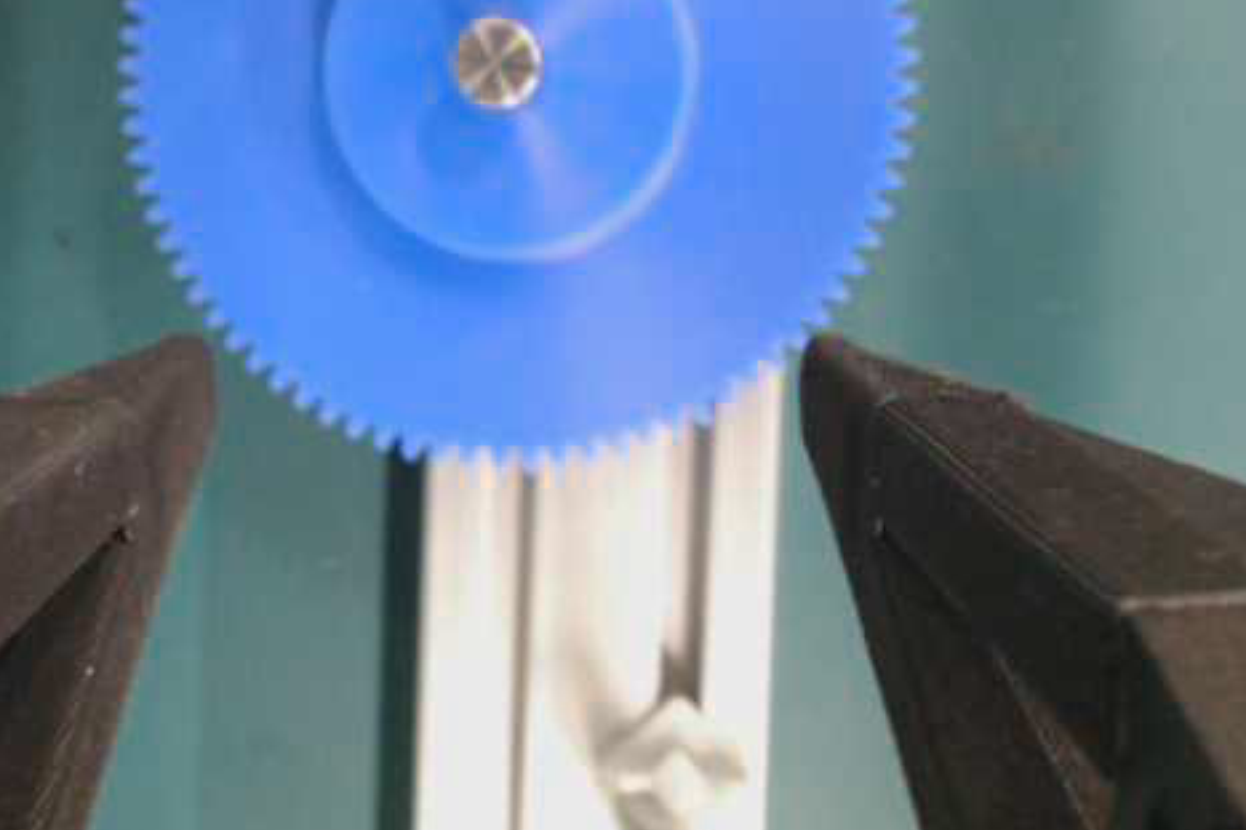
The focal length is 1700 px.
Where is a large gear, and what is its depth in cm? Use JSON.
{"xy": [518, 65], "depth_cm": 24.4}
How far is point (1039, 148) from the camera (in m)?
0.317
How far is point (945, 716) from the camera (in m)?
0.131
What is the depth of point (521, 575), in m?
0.302
